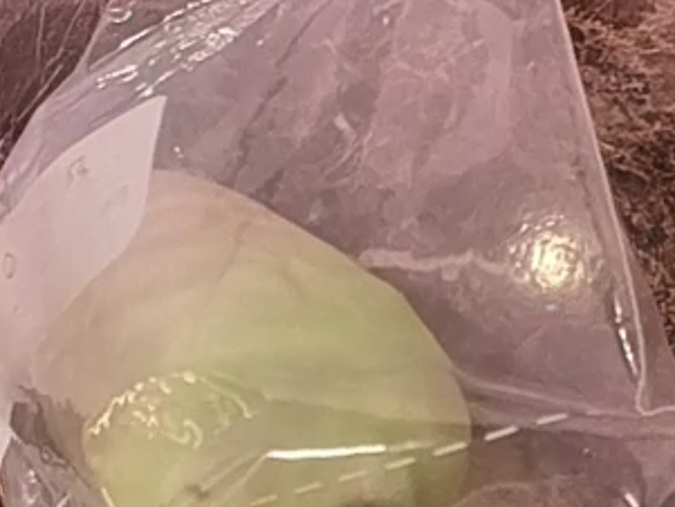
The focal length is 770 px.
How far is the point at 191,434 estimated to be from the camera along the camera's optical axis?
95 millimetres

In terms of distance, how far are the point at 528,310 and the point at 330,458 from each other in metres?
0.087

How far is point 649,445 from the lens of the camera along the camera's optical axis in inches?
5.54

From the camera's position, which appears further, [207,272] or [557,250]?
[557,250]

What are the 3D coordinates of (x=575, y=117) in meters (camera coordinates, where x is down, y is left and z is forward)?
(-0.032, -0.055, 0.170)

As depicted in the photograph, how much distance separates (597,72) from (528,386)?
75 millimetres

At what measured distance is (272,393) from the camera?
0.306ft

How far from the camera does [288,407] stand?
93 millimetres

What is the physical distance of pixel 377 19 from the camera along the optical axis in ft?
0.710

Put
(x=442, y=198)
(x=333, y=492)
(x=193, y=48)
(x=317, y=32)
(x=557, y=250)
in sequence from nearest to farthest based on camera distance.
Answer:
(x=333, y=492), (x=557, y=250), (x=442, y=198), (x=317, y=32), (x=193, y=48)

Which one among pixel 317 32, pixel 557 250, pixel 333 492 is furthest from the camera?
pixel 317 32

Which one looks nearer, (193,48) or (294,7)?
(294,7)

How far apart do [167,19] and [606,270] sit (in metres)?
0.204

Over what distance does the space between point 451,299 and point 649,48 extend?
7.5 cm

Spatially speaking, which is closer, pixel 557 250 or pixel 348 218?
pixel 557 250

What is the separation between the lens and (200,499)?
0.094 m

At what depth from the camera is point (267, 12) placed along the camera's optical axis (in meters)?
0.249

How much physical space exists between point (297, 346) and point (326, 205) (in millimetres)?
118

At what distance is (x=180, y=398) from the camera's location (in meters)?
0.097

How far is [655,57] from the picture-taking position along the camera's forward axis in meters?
0.162

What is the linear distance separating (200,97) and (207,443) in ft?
0.607

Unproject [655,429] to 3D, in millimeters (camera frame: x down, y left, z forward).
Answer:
(34, -64, 141)

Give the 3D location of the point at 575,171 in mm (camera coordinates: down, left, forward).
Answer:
(-19, -53, 167)
